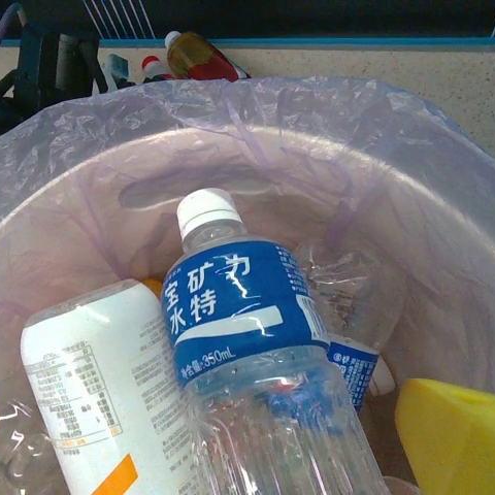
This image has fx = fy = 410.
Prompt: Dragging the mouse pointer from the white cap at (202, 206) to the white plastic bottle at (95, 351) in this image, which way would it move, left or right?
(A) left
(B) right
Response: (A) left

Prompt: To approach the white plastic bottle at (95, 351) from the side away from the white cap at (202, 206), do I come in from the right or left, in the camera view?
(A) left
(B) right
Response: (A) left

